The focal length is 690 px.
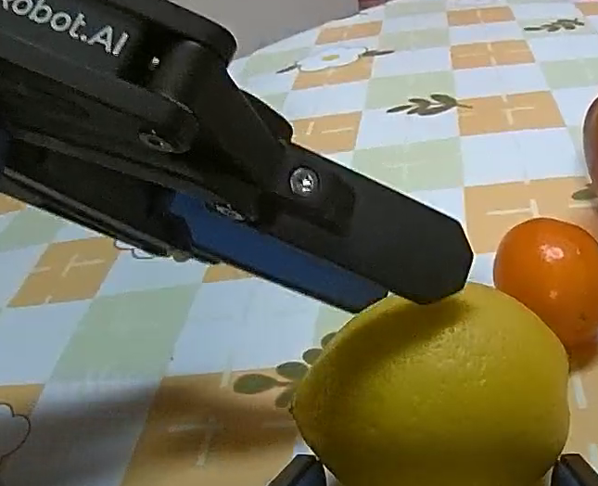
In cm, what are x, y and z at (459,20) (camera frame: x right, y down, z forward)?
(12.6, -18.6, 54.4)

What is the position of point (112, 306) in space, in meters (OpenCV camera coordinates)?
(-0.082, 0.026, 0.293)

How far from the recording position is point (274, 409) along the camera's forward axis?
0.21 metres

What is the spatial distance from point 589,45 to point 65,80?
1.388ft

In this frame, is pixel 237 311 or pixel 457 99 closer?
pixel 237 311

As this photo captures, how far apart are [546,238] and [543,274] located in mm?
13

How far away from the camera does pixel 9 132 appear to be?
13.1 centimetres

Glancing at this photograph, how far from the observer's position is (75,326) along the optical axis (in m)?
0.29

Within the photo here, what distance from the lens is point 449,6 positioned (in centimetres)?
59.4

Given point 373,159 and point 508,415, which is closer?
point 508,415

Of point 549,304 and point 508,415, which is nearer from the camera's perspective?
point 508,415

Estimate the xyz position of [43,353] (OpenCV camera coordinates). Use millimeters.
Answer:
(-110, 44, 278)

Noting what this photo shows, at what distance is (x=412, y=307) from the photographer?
13.4 centimetres

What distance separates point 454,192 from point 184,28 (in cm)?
22.0

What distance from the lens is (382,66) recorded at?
18.65 inches

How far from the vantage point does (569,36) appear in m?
0.45

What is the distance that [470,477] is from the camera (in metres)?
0.12

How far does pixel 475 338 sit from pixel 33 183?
11.7cm

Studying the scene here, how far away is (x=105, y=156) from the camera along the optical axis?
0.13m

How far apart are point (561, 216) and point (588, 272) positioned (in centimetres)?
8.2

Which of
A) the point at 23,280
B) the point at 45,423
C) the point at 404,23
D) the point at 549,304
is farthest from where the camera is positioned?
the point at 404,23

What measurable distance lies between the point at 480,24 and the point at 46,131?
0.47 m

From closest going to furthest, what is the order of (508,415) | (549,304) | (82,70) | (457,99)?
1. (82,70)
2. (508,415)
3. (549,304)
4. (457,99)
